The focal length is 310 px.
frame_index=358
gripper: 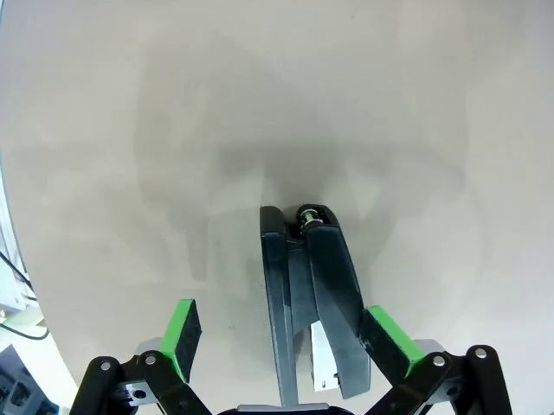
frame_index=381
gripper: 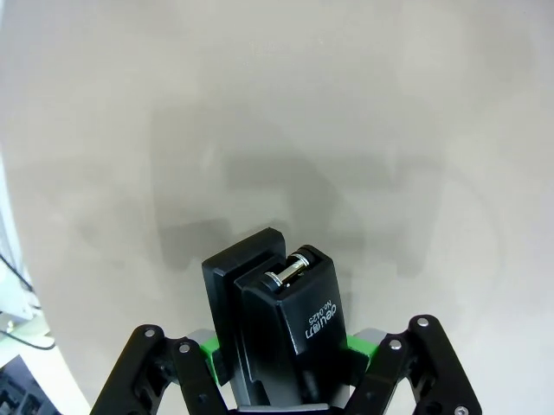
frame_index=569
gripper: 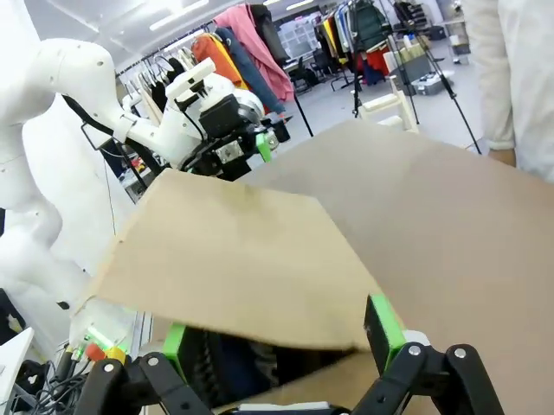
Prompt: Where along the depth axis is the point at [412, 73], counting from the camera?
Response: 302.6 cm

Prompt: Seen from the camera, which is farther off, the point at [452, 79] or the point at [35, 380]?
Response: The point at [452, 79]

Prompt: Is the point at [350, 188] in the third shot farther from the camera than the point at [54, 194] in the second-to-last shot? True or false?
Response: True

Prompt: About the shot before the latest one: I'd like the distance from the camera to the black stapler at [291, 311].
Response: 8.8 cm

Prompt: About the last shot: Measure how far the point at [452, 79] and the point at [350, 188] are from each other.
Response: 337.1 cm

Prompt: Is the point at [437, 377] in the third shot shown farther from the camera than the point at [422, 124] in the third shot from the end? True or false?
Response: False

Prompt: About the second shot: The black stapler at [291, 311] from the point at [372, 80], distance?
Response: 9.7 cm

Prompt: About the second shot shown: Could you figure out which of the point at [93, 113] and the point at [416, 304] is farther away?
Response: The point at [416, 304]

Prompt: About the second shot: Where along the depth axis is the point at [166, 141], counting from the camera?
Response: 13.3 cm

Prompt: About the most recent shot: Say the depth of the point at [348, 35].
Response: 365.0 cm

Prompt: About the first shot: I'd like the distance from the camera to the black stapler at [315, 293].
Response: 13.3 cm

